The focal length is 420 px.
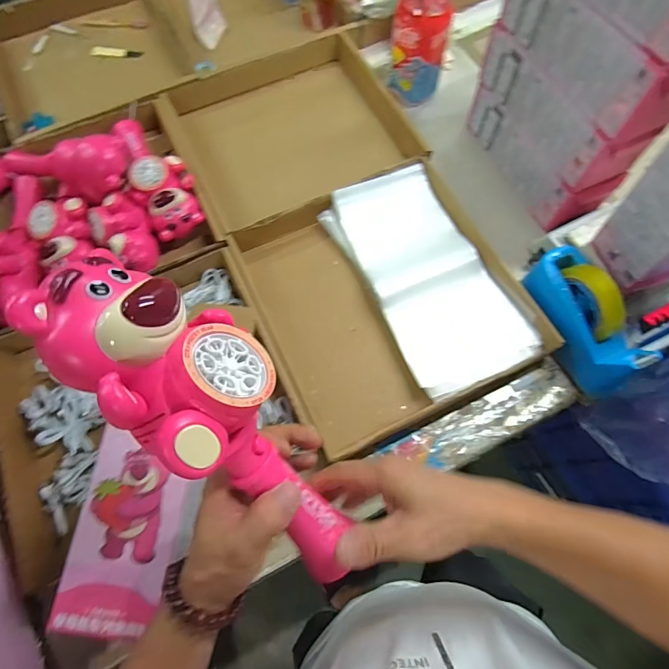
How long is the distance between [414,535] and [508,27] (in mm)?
696

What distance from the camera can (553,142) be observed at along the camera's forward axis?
62.5cm

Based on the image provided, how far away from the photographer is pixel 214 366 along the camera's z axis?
0.759 feet

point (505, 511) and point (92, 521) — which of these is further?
point (92, 521)

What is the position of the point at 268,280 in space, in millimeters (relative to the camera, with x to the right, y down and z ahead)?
(-109, -90, 693)

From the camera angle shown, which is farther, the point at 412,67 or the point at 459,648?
the point at 412,67

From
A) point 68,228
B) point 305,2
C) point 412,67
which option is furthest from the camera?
point 305,2

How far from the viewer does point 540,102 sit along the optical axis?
61.6 centimetres

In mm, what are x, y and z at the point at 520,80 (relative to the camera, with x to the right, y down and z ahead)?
(282, -385, 632)

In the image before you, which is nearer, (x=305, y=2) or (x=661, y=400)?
(x=661, y=400)

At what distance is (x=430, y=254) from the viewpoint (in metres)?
0.674

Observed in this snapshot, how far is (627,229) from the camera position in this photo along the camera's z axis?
0.548m

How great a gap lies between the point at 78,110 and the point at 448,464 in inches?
37.63

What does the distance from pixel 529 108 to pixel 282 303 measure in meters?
0.491

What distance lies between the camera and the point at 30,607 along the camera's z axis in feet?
1.676

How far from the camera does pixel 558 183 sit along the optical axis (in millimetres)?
647

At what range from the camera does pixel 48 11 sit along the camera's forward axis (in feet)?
2.883

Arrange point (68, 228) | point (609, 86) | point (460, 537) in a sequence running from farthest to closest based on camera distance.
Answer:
point (68, 228) → point (609, 86) → point (460, 537)

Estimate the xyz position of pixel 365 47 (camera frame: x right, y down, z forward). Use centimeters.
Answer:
(6.6, -60.1, 87.1)

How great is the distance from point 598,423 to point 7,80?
1262 millimetres

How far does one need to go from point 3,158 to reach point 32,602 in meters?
0.684

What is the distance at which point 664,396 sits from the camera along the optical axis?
22.24 inches

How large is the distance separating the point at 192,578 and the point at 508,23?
0.773 metres
